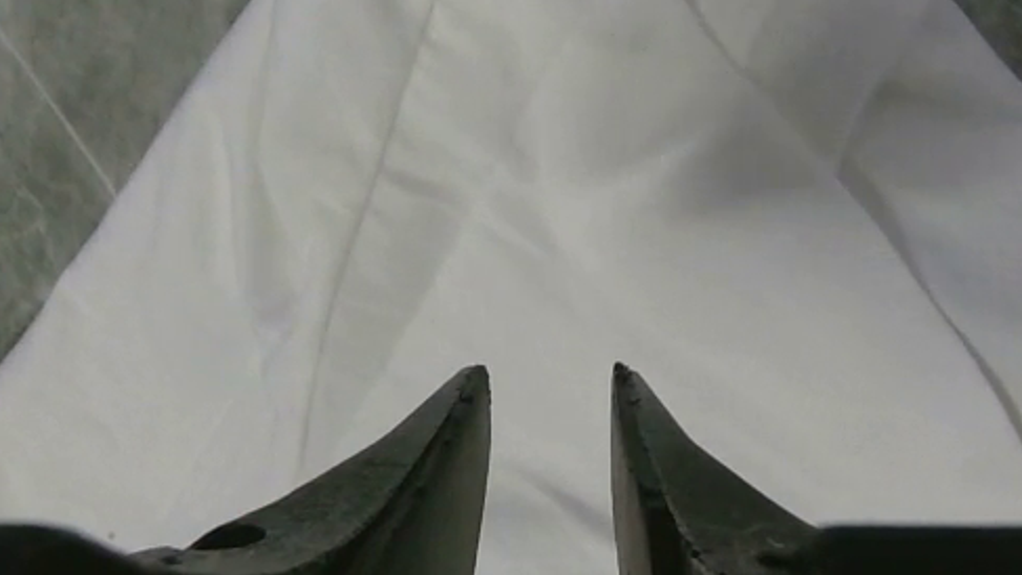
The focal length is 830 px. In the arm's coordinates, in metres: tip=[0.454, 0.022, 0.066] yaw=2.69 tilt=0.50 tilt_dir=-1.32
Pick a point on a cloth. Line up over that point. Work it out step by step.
Cloth: at (594, 78)
Spot straight below the gripper: (625, 269)
Gap right in the picture ≈ -0.008 m
Gap up in the picture ≈ 0.044 m
Picture right, in the arm's axes = (cos(yaw), sin(yaw)) = (cos(2.69), sin(2.69)) = (-0.900, 0.436)
Picture up, in the arm's axes = (-sin(yaw), cos(yaw)) = (-0.436, -0.900)
Move = gap right × picture right + gap up × picture up = -0.008 × (-0.900, 0.436) + 0.044 × (-0.436, -0.900) = (-0.012, -0.043) m
Goal = tip + move = (0.454, 0.022) + (-0.012, -0.043) = (0.442, -0.021) m
Length of the move = √((-0.012)² + (-0.043)²) = 0.045 m
Already lined up (within 0.02 m)? 0.045 ≥ 0.02, so no
